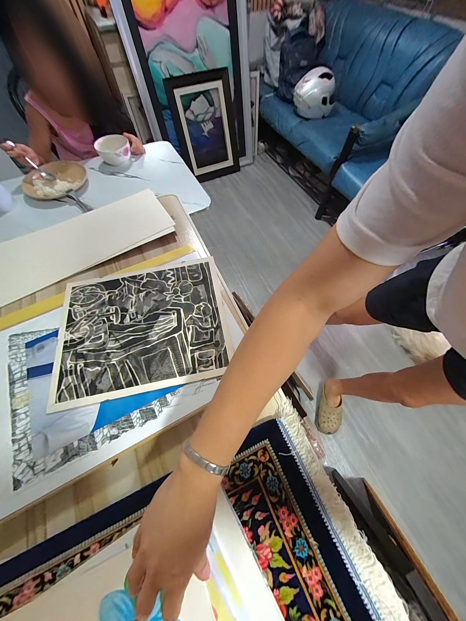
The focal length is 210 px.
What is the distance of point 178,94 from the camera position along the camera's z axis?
1.490m

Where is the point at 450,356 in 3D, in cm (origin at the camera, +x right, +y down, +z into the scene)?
(57.1, 12.2, 54.5)

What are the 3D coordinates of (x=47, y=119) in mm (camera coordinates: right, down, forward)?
(-739, -763, 828)

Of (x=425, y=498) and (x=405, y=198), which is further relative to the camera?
(x=425, y=498)

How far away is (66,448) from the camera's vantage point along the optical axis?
0.315m

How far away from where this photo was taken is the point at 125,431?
12.70 inches

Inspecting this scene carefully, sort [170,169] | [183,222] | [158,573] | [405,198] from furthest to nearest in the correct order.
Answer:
[170,169]
[183,222]
[158,573]
[405,198]

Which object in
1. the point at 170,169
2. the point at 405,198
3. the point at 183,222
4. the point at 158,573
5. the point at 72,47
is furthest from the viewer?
the point at 72,47

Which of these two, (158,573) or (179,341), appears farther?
(179,341)

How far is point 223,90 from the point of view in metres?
1.605

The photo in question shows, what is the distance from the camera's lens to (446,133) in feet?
0.456

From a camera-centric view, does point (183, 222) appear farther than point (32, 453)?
Yes

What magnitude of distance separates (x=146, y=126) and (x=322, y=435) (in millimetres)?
2382

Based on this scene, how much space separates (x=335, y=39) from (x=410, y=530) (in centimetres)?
299.8

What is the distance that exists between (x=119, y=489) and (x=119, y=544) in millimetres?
59

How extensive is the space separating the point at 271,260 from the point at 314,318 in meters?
1.287

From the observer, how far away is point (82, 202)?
71.8cm

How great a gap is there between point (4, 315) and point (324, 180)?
2059mm

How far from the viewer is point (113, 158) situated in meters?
0.803

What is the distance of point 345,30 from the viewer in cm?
154.1

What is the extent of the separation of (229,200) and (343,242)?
171.7 cm

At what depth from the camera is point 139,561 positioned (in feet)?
0.729

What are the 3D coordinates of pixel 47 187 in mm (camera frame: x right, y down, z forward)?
(-650, -432, 726)
